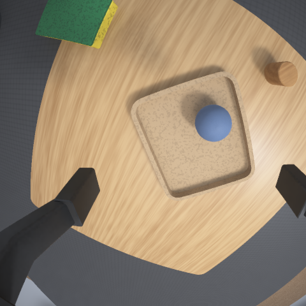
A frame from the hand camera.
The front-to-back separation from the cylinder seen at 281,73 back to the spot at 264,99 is 4 cm.
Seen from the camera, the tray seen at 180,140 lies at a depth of 21 cm.
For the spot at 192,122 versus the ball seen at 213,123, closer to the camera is the ball seen at 213,123.
